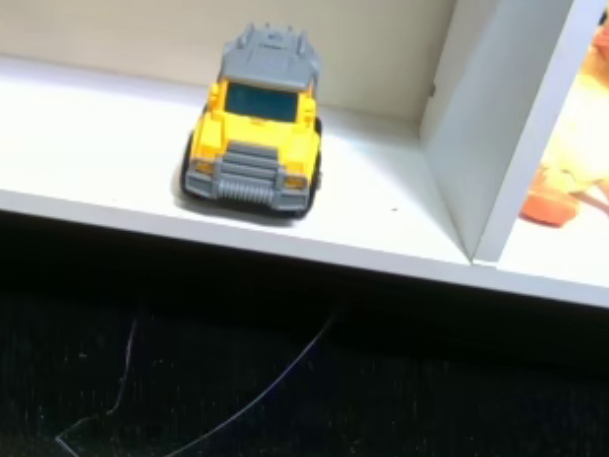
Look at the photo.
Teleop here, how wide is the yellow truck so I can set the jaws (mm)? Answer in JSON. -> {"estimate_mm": 51}
